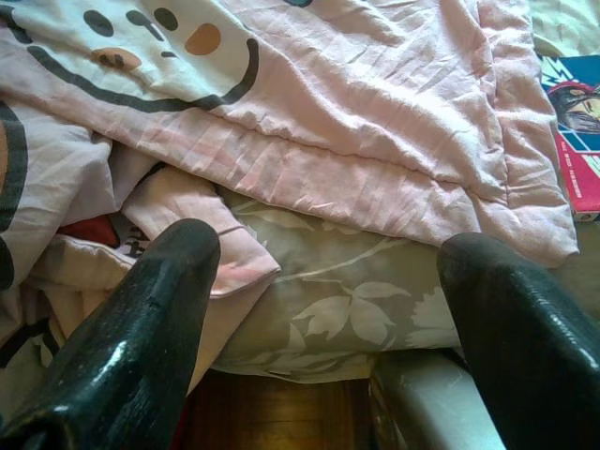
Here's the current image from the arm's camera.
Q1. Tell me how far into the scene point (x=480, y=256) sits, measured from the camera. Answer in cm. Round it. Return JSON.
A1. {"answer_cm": 8}

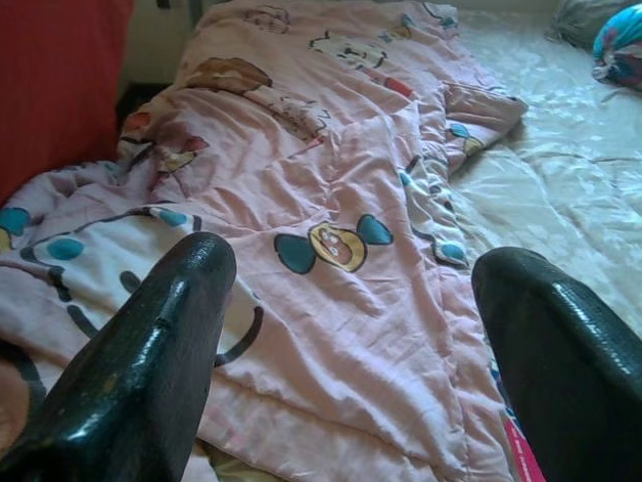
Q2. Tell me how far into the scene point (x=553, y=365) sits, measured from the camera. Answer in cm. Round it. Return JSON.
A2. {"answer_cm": 7}

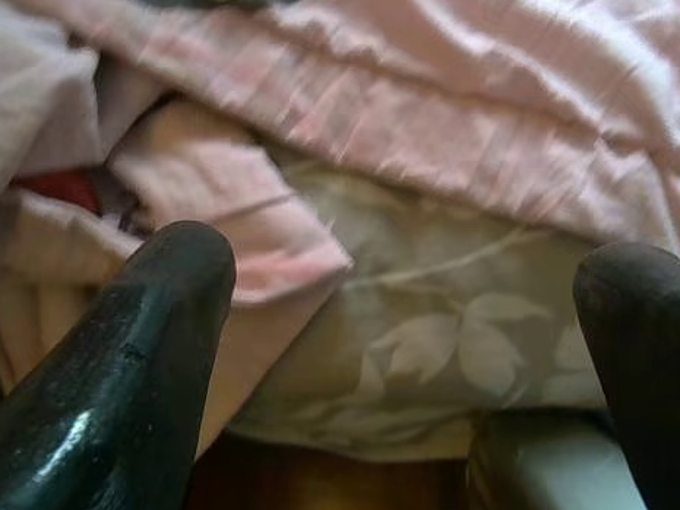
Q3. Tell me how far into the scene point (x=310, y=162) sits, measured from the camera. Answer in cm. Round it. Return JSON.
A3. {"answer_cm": 29}

